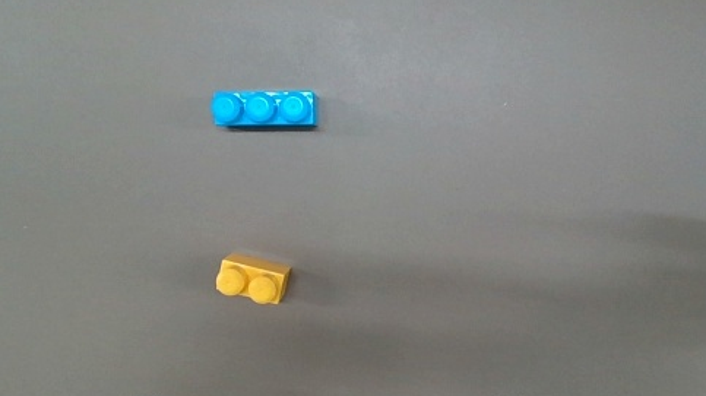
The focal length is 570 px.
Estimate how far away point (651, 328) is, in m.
0.585
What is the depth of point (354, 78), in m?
0.567
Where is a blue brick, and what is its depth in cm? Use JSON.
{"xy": [237, 108], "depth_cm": 52.3}
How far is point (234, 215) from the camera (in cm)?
58.3
